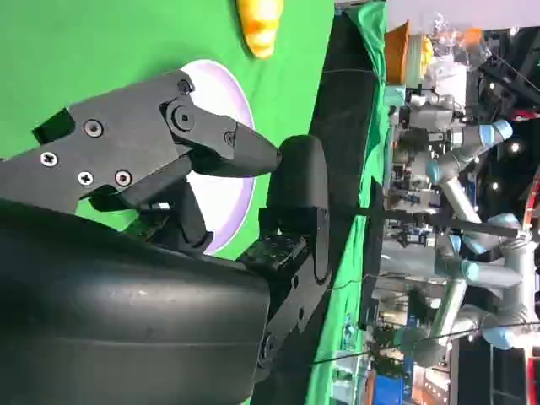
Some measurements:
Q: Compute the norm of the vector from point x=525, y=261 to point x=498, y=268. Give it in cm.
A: About 9 cm apart.
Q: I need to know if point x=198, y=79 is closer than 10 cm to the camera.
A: no
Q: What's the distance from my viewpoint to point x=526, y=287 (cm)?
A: The camera is 121 cm from point x=526, y=287.
